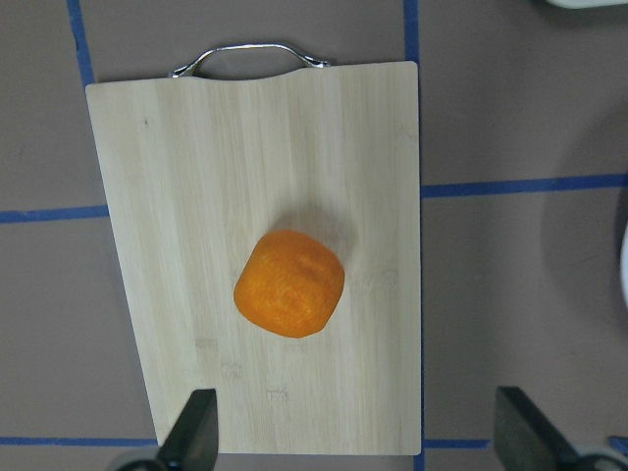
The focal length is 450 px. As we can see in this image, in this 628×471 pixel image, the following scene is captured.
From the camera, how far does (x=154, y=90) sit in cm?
27.3

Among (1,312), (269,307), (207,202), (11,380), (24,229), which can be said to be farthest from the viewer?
(11,380)

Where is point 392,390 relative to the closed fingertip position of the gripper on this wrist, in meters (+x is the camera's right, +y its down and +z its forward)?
(0.044, 0.060, 0.185)

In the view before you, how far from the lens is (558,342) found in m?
0.328

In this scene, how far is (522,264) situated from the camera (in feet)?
1.011

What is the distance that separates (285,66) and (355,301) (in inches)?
6.43

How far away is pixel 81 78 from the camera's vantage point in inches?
11.30

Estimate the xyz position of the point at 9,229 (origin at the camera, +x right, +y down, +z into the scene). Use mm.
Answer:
(-222, -4, 325)

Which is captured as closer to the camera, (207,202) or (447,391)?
(207,202)

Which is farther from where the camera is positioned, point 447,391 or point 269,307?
point 447,391

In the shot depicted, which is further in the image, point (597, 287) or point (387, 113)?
point (597, 287)

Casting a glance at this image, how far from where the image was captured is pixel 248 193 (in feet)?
0.987

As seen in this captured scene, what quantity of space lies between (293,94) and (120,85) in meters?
0.104

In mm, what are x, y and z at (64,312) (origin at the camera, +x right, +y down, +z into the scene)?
(-195, 60, 348)

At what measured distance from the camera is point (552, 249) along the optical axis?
0.993ft

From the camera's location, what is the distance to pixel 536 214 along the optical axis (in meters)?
0.295

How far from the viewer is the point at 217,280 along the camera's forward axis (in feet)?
1.064

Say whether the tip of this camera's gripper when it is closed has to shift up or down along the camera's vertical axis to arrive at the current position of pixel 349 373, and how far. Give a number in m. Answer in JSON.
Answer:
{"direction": "down", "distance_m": 0.047}

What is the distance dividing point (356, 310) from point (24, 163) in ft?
0.822

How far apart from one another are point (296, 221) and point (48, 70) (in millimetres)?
183

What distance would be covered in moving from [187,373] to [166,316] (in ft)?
0.171

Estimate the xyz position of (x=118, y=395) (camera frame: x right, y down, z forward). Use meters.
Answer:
(-0.166, 0.134, 0.377)

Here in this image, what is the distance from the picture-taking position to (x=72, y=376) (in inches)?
14.62

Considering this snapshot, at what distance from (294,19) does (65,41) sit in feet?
0.467

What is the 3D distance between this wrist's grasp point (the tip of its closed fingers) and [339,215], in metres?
0.156

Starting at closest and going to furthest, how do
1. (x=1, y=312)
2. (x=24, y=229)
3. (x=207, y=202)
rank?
(x=207, y=202) < (x=24, y=229) < (x=1, y=312)

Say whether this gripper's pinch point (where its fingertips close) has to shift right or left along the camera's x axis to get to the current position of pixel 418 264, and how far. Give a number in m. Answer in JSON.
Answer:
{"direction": "right", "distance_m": 0.055}
